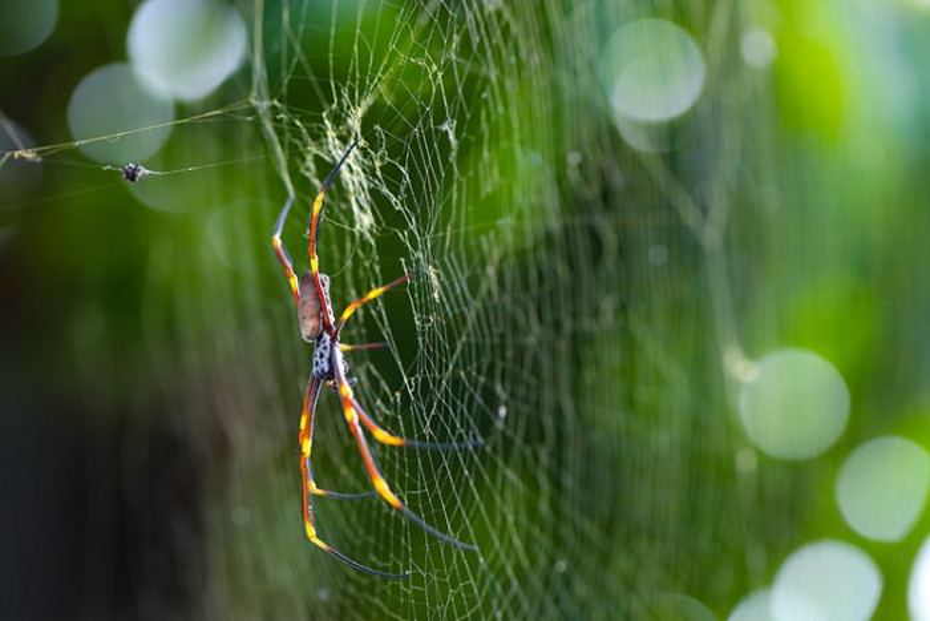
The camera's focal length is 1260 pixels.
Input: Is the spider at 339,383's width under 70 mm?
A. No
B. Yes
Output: B.
